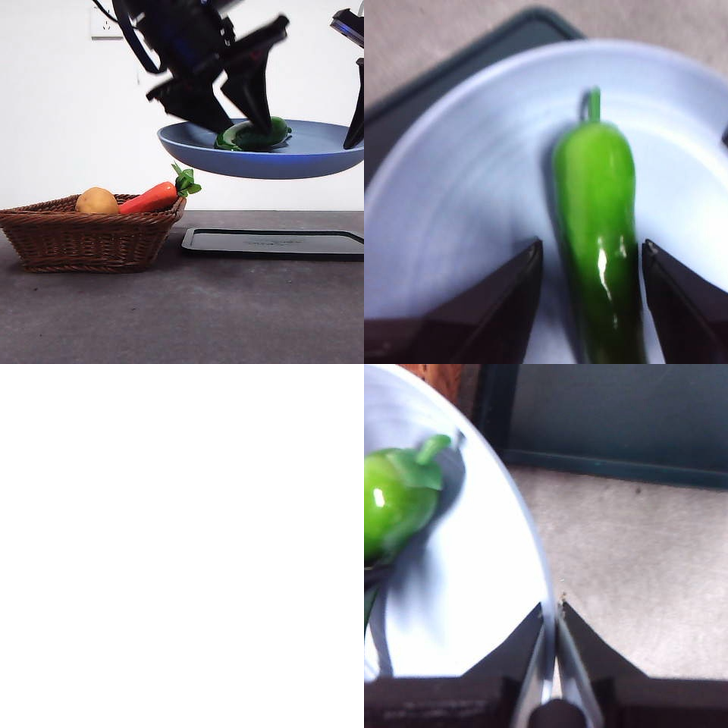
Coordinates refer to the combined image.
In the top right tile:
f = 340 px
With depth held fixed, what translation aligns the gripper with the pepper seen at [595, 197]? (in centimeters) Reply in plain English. To face the pepper seen at [595, 197] head-on, the hand should translate 0.1 centimeters to the right and 2.3 centimeters up.
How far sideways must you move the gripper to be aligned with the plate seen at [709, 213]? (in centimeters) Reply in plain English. Centering the tool tip on the plate seen at [709, 213] calls for a sideways translation of 6.0 centimeters to the right.
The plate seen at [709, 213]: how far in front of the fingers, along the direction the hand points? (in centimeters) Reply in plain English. Counting only the direction the gripper points, the plate seen at [709, 213] is ahead of the jaw tips by 4.6 centimeters.
